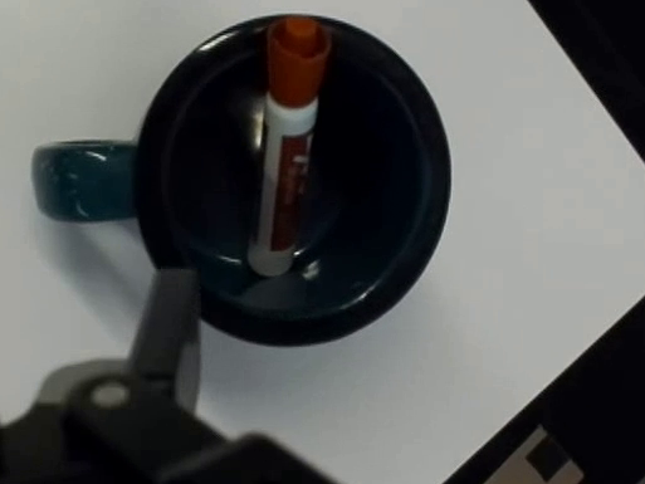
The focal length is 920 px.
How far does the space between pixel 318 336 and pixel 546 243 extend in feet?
0.494

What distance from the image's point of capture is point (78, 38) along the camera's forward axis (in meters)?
0.349

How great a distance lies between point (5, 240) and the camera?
35.1 cm

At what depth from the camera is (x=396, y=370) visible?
0.398 meters

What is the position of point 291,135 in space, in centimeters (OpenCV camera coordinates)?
(-1.0, -3.4, 29.4)

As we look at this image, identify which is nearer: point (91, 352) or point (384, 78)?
point (384, 78)

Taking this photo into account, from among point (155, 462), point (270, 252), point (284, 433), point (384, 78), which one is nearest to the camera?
point (155, 462)

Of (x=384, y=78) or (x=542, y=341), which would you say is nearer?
(x=384, y=78)

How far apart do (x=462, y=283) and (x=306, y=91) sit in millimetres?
152

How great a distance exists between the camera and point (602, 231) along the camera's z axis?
1.362ft

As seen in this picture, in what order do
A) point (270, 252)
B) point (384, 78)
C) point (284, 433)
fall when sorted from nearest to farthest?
point (384, 78) < point (270, 252) < point (284, 433)

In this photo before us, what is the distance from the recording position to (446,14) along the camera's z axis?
0.386 meters

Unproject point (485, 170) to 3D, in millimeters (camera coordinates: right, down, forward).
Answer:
(69, -31, 398)

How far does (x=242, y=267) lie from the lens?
0.351 metres

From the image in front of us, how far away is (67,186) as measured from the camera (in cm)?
29.2

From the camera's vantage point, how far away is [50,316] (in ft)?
1.178

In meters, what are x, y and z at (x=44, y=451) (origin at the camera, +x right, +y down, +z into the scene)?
(-0.034, 0.026, 0.112)

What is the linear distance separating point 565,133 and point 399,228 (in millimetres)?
132

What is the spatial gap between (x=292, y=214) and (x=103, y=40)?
10.4cm

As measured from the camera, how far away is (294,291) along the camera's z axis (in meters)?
0.332

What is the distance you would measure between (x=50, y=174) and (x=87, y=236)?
0.068 meters

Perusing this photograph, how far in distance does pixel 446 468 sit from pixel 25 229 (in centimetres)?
20.6

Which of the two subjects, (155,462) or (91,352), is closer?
(155,462)
